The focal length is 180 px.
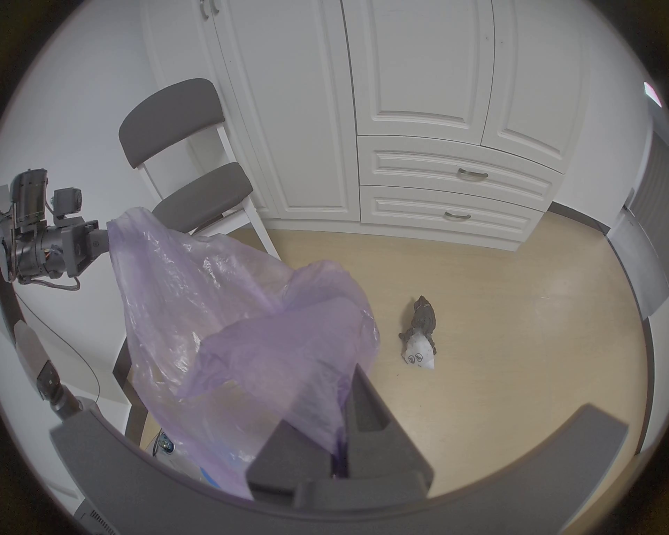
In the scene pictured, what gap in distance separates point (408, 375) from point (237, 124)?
103.7cm

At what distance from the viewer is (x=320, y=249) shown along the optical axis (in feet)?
2.727

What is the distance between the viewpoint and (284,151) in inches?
23.23

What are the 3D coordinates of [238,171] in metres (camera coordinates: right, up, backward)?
(-0.296, 0.297, -0.474)

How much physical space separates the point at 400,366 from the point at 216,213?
25.29 inches

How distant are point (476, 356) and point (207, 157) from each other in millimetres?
1324

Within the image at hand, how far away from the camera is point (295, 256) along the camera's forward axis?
32.53 inches

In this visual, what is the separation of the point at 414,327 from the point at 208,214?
61.5 cm

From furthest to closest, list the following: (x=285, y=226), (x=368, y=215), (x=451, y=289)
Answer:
(x=285, y=226) > (x=368, y=215) > (x=451, y=289)

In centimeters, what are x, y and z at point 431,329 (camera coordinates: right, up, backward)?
(28.8, -18.1, -48.3)

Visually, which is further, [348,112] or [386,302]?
[386,302]

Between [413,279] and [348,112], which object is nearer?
[348,112]

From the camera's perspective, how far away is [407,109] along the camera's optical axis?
39.6cm

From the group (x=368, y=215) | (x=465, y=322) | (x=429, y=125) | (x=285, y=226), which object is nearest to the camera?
(x=429, y=125)

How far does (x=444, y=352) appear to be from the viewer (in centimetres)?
48.9

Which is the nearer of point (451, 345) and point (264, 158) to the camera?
point (451, 345)

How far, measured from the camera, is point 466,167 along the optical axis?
1.540 feet

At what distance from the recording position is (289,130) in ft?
1.703

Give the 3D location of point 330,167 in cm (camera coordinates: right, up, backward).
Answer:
(-1.6, 37.0, -61.0)

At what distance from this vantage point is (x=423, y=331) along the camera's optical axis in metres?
0.475

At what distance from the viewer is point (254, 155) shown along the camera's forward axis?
0.617 m

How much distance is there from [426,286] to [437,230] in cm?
26.5

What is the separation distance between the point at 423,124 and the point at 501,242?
64.1 centimetres
